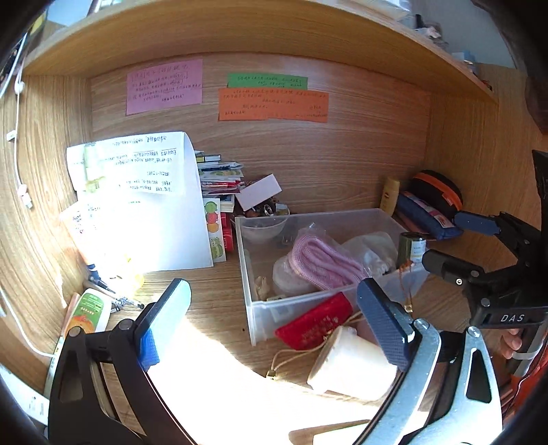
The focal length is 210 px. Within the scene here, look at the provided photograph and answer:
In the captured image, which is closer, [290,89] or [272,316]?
[272,316]

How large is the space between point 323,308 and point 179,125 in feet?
1.180

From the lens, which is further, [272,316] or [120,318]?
[120,318]

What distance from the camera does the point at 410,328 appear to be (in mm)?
61

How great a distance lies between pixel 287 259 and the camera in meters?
0.255

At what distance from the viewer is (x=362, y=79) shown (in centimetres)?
33.7

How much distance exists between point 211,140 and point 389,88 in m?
0.405

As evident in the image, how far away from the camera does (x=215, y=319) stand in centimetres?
23.4

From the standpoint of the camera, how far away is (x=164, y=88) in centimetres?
27.7

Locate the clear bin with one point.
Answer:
(328, 264)

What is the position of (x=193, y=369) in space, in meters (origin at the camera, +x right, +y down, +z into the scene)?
(-0.085, 0.158, 0.171)

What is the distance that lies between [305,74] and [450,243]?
0.488 meters

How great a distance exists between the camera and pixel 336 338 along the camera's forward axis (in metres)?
0.149

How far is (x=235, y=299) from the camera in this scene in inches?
10.46

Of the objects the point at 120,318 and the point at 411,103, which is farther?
the point at 411,103

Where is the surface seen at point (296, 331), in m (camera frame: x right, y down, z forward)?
(0.022, 0.109, 0.186)

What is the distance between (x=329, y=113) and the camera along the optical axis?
367mm

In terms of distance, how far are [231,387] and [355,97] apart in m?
0.511
